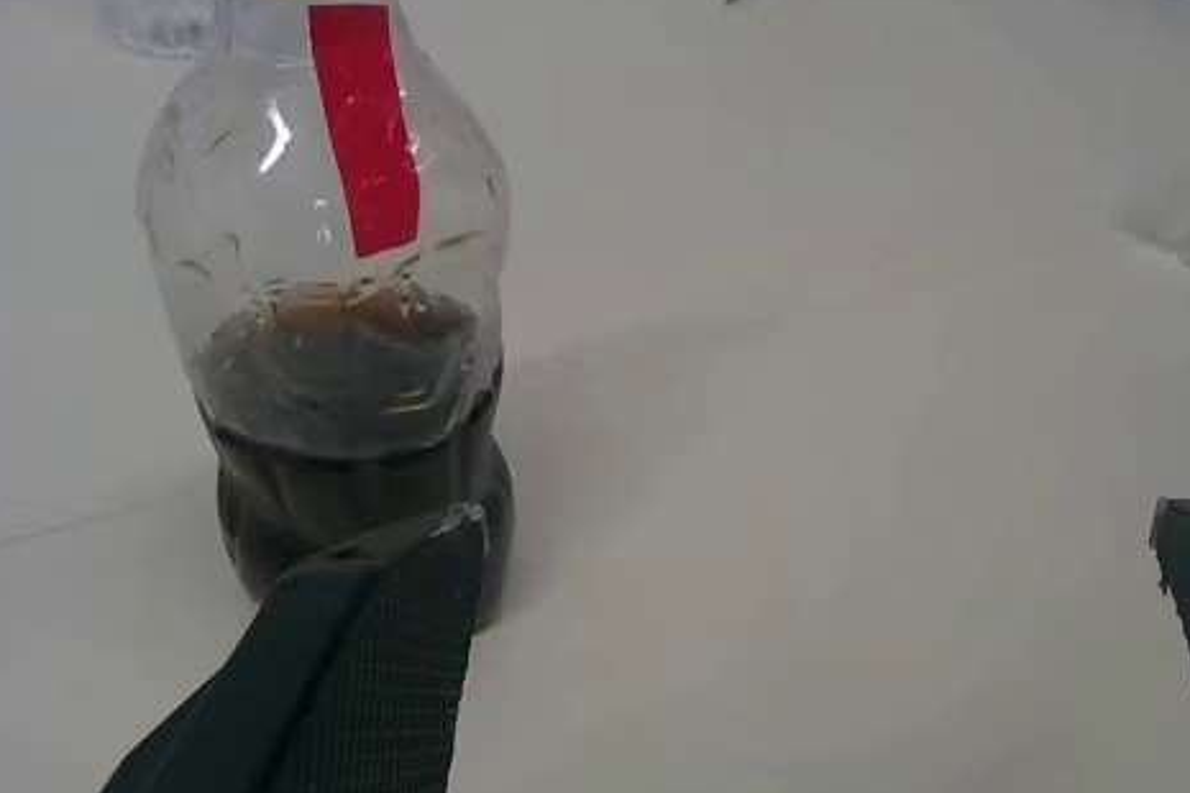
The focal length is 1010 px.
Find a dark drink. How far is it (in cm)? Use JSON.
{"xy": [351, 438], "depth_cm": 17.6}
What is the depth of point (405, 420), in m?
0.18
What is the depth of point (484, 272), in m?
0.18
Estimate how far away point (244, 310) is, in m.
0.16
